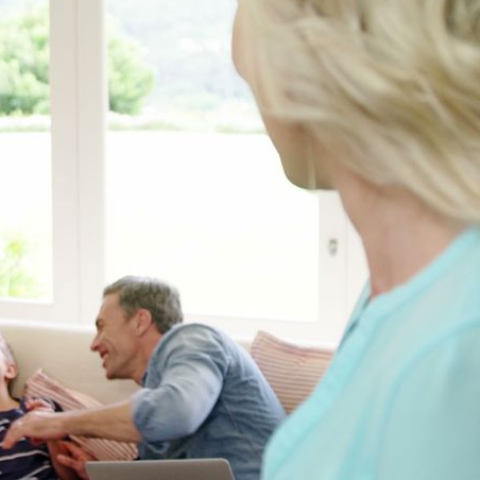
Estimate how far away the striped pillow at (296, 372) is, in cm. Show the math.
Edges: (249, 346), (328, 367)
Physical span ≈ 20.5 cm
Span in pixels = √((328 − 249)² + (367 − 346)²) = 82 px
Focal length ≈ 1120 px
Depth = focal length × physical span ÷ span in pixels = 1120 × 20.5 ÷ 82 = 280.0 cm
